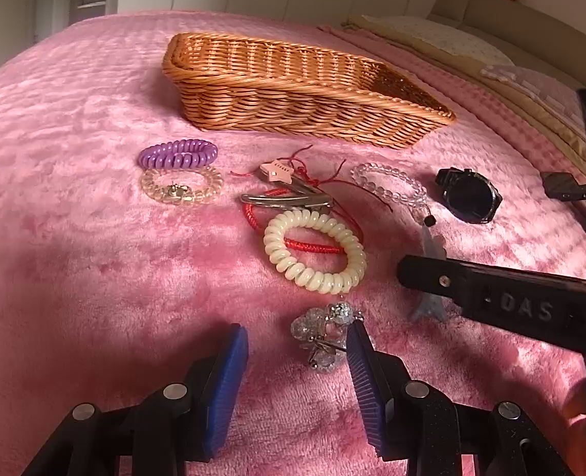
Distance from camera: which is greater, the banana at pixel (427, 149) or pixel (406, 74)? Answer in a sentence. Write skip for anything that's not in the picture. skip
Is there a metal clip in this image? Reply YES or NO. YES.
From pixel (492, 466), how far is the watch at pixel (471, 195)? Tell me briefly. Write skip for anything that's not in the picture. Straight line: 23.8 centimeters.
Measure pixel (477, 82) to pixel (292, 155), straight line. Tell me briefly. Somewhere around 96.1 centimeters.
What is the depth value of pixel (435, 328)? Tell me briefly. Around 15.3 centimeters.
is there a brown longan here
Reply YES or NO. NO.
